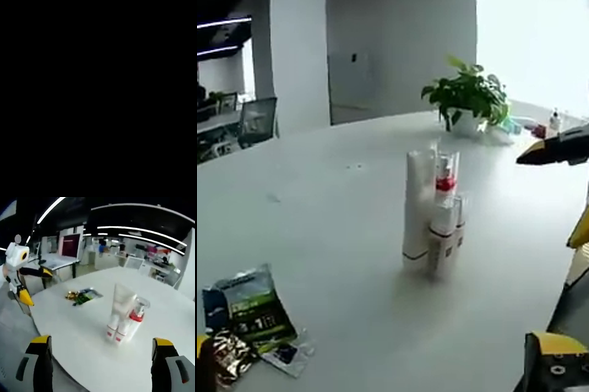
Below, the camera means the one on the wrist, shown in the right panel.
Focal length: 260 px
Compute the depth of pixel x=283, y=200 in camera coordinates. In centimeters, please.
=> 55.8 centimeters
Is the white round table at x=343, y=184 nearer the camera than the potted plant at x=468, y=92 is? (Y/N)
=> Y
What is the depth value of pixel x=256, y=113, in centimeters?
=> 199.0 centimeters
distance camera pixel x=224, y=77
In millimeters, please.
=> 4381 millimeters
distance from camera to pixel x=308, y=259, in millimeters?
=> 383 millimeters
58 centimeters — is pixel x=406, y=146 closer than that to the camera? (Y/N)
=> N
